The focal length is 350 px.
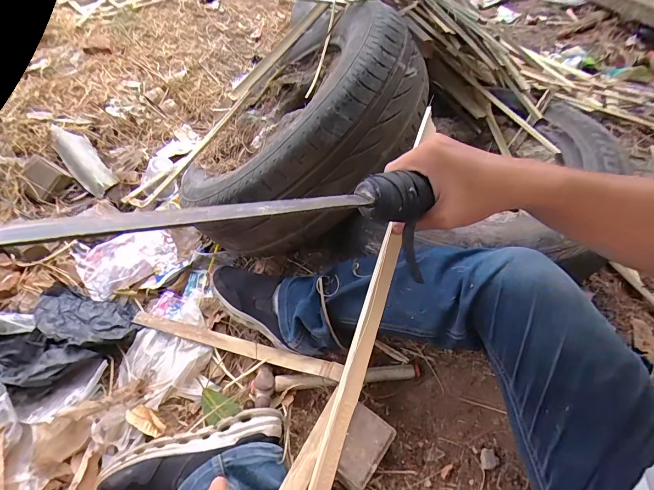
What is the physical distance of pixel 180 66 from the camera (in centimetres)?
132.1

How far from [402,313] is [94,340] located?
593mm

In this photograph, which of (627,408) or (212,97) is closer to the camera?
(627,408)

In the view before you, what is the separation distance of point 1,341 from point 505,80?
1267 millimetres

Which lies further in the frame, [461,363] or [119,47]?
[119,47]

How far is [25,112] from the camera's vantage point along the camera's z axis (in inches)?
43.44

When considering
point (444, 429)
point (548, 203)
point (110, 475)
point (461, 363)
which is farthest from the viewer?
point (461, 363)

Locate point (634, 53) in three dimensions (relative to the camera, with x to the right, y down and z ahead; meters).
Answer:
(1.313, -0.820, 1.509)

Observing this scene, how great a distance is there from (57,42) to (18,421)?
143.3cm

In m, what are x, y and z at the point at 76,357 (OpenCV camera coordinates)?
(-0.479, 0.215, 0.676)

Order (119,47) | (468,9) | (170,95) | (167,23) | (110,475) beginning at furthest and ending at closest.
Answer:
(167,23) → (119,47) → (170,95) → (468,9) → (110,475)

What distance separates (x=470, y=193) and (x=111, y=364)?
2.415 ft

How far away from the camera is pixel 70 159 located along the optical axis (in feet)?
3.362

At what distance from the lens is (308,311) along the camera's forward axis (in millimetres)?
596

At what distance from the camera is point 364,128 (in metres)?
0.565

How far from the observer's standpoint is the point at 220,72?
1366mm

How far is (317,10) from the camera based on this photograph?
870 mm

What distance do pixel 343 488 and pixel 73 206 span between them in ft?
3.162

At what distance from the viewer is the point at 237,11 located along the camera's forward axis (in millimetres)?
1625

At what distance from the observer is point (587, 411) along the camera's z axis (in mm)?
427

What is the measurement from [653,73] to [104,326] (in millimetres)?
2011

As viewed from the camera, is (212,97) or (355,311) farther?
(212,97)

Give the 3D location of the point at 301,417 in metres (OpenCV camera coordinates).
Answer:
(-0.044, 0.299, 0.611)
